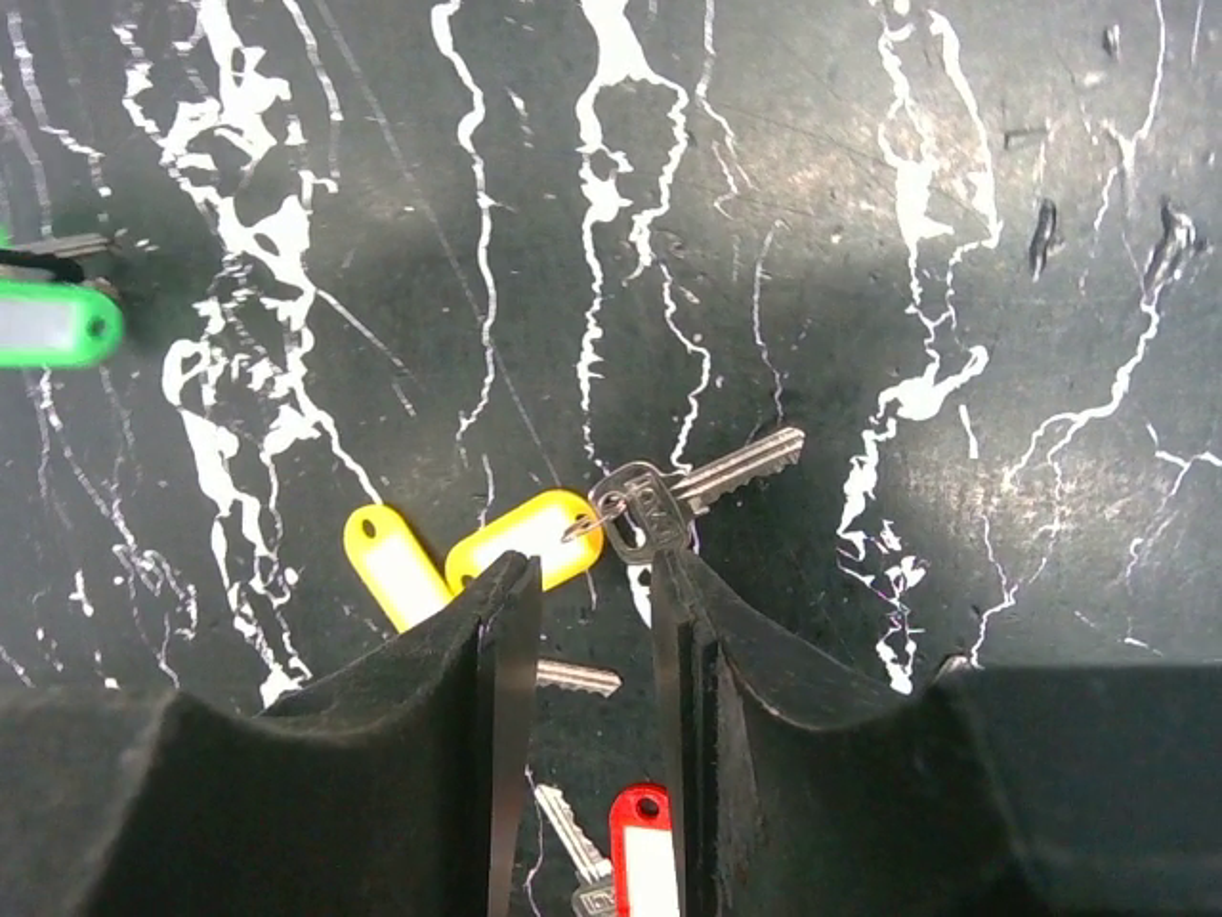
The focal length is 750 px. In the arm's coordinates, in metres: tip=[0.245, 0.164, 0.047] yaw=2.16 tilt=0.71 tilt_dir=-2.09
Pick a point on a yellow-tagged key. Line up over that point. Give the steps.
Yellow-tagged key: at (388, 554)
Where the gripper would land: (627, 501)
Gap right in the image ≈ -0.066 m
Gap up in the image ≈ -0.021 m
Image right, in the arm's axes = (cos(yaw), sin(yaw)) = (cos(2.16), sin(2.16)) = (-0.556, 0.831)
Image up, in the arm's axes = (-sin(yaw), cos(yaw)) = (-0.831, -0.556)
Move = gap right × image right + gap up × image up = -0.066 × (-0.556, 0.831) + (-0.021) × (-0.831, -0.556) = (0.054, -0.043) m
Target = tip + move = (0.245, 0.164) + (0.054, -0.043) = (0.299, 0.121) m
Length of the move = √(0.054² + (-0.043)²) = 0.069 m
Lined up already (within 0.02 m)? 0.069 ≥ 0.02, so no
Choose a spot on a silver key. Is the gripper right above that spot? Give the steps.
Silver key: at (596, 887)
Where the gripper would land: (627, 501)
Gap right in the image ≈ -0.007 m
Gap up in the image ≈ -0.115 m
Image right, in the arm's axes = (cos(yaw), sin(yaw)) = (cos(2.16), sin(2.16)) = (-0.556, 0.831)
Image up, in the arm's axes = (-sin(yaw), cos(yaw)) = (-0.831, -0.556)
Move = gap right × image right + gap up × image up = -0.007 × (-0.556, 0.831) + (-0.115) × (-0.831, -0.556) = (0.099, 0.058) m
Target = tip + move = (0.245, 0.164) + (0.099, 0.058) = (0.344, 0.222) m
Length of the move = √(0.099² + 0.058²) = 0.115 m
Lined up (within 0.02 m)? 0.115 ≥ 0.02, so no
